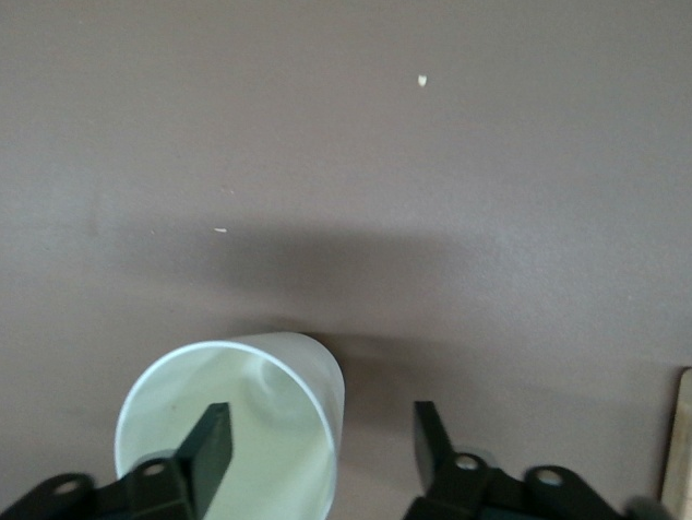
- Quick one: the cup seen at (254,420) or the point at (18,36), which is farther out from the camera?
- the point at (18,36)
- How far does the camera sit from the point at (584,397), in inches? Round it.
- about 8 inches
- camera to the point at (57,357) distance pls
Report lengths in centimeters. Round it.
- about 23 centimeters
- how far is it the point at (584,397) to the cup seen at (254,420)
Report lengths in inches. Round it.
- about 6 inches
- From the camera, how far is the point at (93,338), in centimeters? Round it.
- about 23 centimeters
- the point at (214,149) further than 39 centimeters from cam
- no
